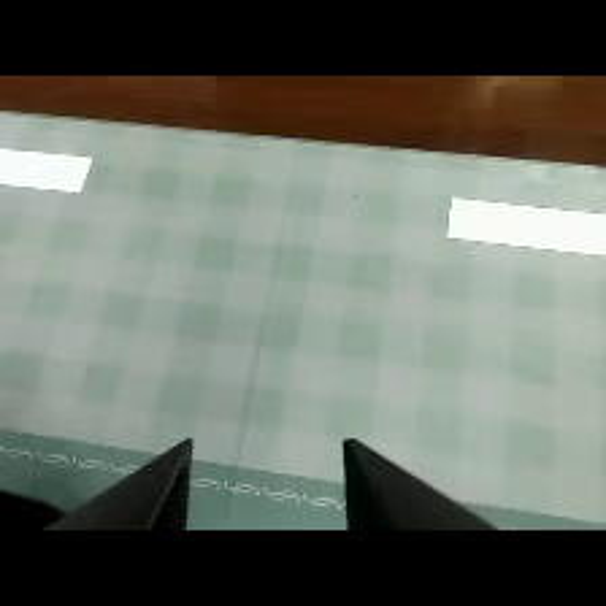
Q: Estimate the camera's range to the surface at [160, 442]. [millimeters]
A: 570 mm.
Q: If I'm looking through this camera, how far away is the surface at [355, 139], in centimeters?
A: 69.5 cm.
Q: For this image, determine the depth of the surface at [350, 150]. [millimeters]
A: 691 mm.
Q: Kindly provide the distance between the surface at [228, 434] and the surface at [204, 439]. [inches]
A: 0.9 in.
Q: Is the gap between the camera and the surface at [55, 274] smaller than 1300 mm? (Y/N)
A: Y.
